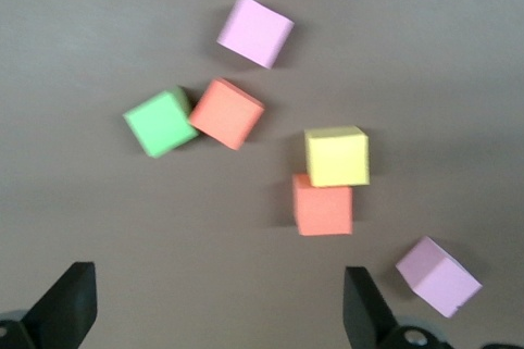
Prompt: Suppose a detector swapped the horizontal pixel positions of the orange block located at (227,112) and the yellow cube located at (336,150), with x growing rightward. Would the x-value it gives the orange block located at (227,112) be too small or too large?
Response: too large

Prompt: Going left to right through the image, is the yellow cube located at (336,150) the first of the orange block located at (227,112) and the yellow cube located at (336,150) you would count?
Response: no

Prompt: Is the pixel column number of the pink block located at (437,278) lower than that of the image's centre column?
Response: no

